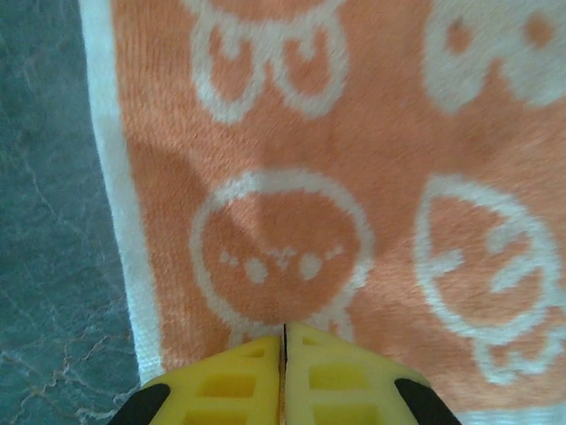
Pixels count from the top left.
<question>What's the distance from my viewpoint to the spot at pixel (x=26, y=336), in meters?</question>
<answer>0.10 m</answer>
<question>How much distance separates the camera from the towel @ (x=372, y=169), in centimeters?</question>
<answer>10 cm</answer>
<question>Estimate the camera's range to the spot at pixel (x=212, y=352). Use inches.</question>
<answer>4 in</answer>
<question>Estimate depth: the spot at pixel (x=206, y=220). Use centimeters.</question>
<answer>10 cm</answer>
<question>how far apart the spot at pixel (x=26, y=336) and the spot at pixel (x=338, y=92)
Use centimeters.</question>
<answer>11 cm</answer>
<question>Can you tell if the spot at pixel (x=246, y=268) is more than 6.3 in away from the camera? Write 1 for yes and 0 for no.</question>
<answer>0</answer>
